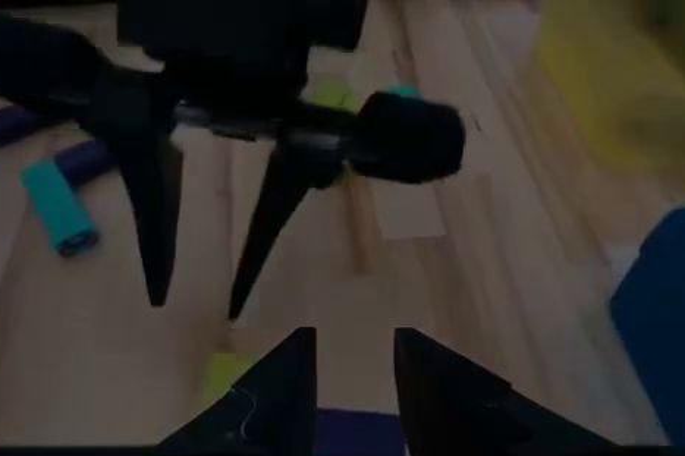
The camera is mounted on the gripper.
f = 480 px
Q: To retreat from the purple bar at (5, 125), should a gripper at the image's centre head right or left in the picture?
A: right
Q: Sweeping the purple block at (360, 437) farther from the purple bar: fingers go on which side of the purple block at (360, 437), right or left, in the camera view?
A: left
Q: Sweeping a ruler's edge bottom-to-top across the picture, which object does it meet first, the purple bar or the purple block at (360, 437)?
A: the purple block
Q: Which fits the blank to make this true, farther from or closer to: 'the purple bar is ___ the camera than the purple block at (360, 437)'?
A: farther from
